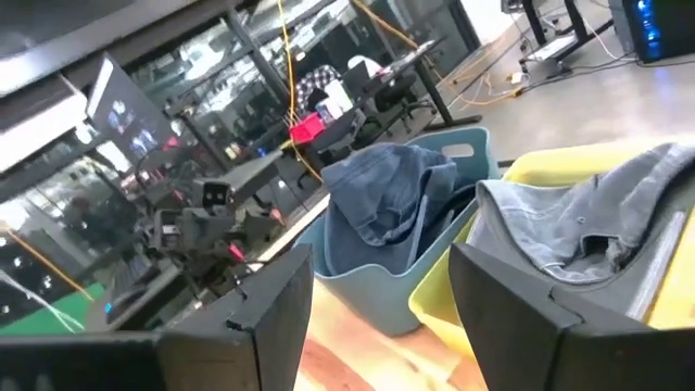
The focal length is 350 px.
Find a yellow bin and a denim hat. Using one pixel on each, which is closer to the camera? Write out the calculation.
Yellow bin: at (554, 167), depth ≈ 41.8 cm
Denim hat: at (389, 185), depth ≈ 47.8 cm
Depths: 41.8 < 47.8
Closer to the camera: yellow bin
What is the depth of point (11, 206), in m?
2.712
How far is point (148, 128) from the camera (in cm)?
110.7
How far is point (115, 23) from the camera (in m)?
2.394
